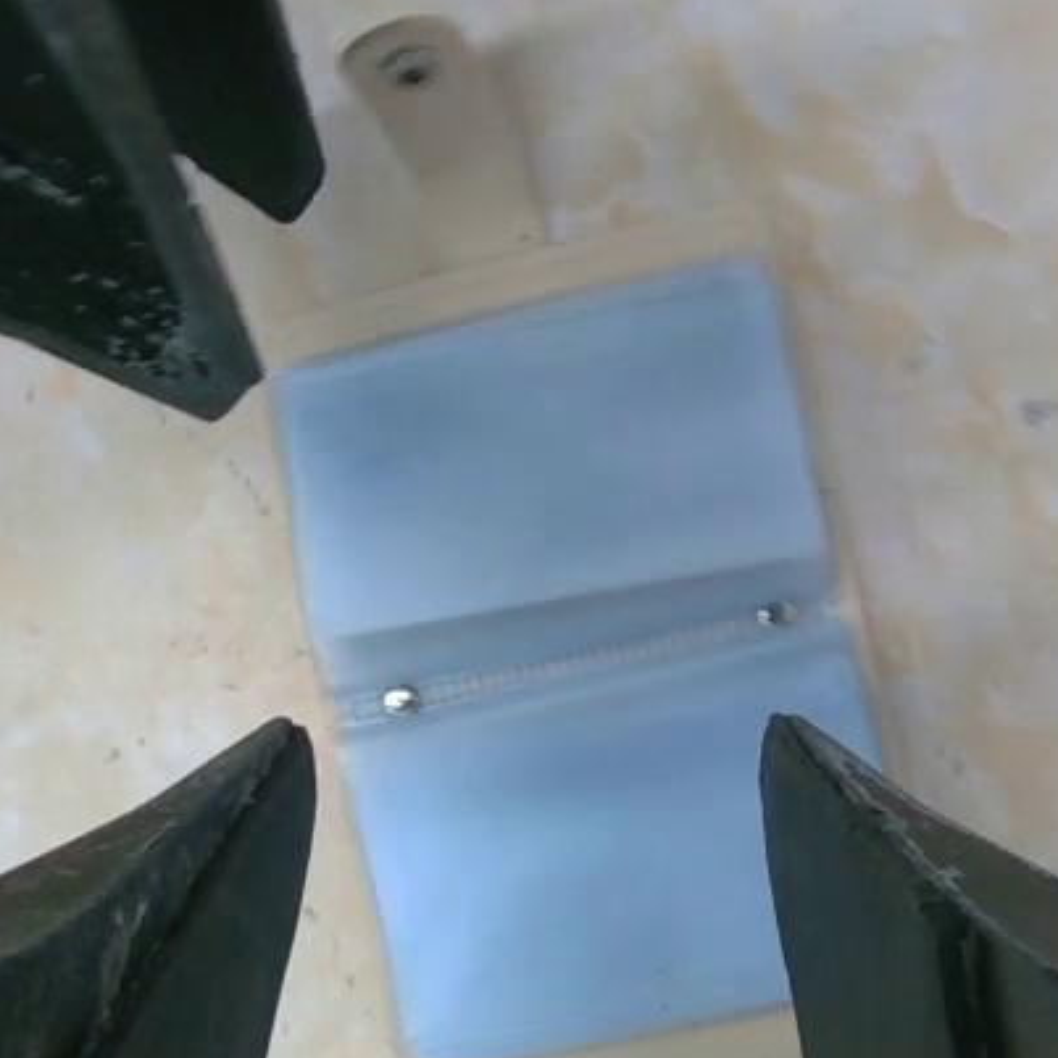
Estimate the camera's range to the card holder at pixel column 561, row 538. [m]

about 0.219 m

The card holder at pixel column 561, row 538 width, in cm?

about 9.7 cm

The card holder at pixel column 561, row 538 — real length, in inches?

about 5.5 in

